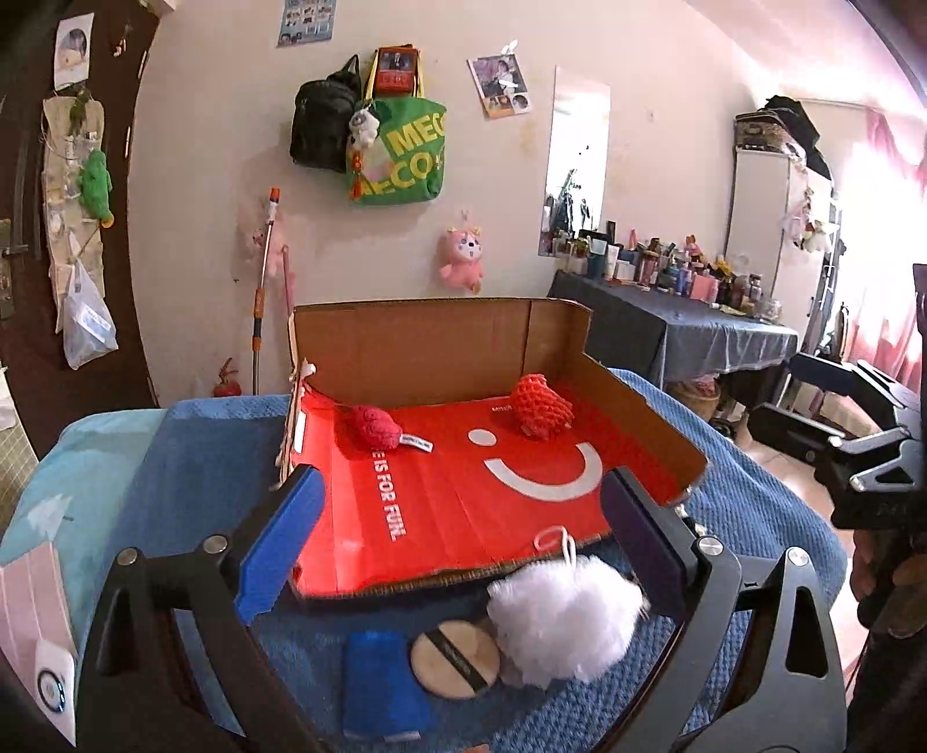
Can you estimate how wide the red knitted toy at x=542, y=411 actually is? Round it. approximately 7 cm
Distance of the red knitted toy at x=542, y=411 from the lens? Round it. approximately 40 cm
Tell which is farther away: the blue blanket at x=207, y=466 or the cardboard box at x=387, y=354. the cardboard box
